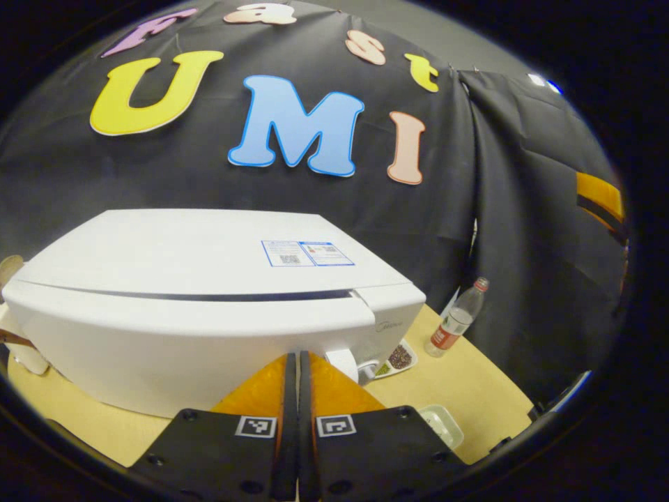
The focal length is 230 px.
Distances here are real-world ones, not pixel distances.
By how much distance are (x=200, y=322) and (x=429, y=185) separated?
899 millimetres

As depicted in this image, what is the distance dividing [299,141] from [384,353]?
563mm

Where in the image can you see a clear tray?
(442,424)

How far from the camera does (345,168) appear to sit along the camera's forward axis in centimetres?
61.5

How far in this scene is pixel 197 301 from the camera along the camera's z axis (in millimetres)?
123

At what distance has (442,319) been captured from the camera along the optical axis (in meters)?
0.653

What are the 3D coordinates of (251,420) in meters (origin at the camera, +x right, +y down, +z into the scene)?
(-0.027, 0.073, 0.056)

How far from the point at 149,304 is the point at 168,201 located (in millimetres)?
446

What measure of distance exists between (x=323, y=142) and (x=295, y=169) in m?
0.120

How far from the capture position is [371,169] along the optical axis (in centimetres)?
65.8

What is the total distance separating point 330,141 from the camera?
55.6cm

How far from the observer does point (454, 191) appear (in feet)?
2.692

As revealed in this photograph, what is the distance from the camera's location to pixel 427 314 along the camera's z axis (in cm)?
67.9

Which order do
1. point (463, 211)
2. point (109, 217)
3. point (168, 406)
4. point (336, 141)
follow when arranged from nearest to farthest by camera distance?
point (168, 406), point (109, 217), point (336, 141), point (463, 211)

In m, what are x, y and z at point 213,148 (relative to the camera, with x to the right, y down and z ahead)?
(-0.273, -0.282, 0.418)

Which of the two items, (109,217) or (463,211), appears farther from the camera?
(463,211)

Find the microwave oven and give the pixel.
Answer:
[199,307]

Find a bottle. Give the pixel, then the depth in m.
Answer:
[456, 319], 0.427 m

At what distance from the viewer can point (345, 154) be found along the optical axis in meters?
0.595

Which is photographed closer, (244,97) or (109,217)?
(109,217)
